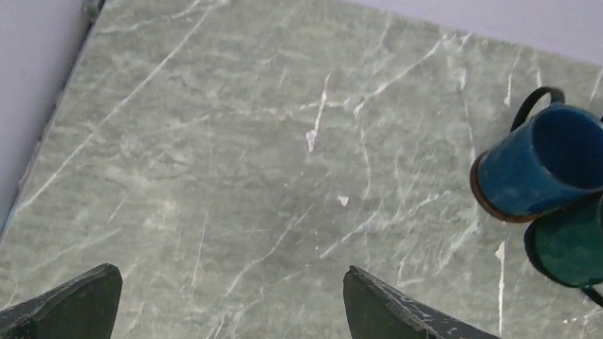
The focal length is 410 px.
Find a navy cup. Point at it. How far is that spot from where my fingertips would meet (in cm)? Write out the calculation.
Where the fingertips would meet: at (229, 272), depth ≈ 14.9 cm
Navy cup: at (533, 169), depth ≈ 37.1 cm
Ahead = object depth - fingertip depth = 37.1 - 14.9 = 22.2 cm
Right of the fingertips ≈ 26.9 cm
Down from the fingertips ≈ -6.8 cm
Distance = sqrt(ahead^2 + right^2 + down^2) = sqrt(22.2^2 + 26.9^2 + (-6.8)^2) = 35.5 cm
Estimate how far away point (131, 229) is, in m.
0.413
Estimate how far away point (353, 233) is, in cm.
42.9
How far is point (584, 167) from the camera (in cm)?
40.0
